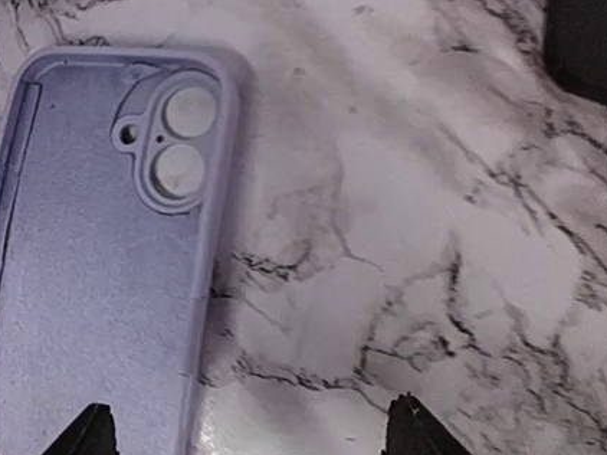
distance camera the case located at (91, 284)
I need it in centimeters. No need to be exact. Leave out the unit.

14

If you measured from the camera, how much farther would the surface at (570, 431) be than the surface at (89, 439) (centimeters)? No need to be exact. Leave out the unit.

5

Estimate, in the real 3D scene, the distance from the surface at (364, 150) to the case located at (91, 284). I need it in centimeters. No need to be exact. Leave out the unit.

9

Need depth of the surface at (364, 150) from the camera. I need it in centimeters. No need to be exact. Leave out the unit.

14

